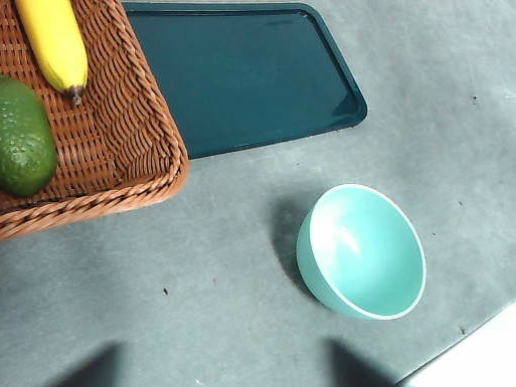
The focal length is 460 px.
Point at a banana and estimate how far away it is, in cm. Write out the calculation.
Position in the image: (53, 42)
Edges: (34, 56), (83, 39)
Span in pixels = sqrt((83 - 34)^2 + (56 - 39)^2) = 52 px
True span: about 3.8 cm
Distance from the camera = focal length * true span / span in pixels = 460 * 3.8 / 52 = 33.6 cm
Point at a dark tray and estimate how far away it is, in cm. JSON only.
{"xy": [243, 75], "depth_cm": 47.1}
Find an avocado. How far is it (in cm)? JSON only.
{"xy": [8, 134], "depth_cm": 28.4}
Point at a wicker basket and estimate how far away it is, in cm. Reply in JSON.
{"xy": [139, 192], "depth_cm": 31.1}
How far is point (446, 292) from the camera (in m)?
0.49
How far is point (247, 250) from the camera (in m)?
0.40
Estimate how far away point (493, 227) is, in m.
0.56
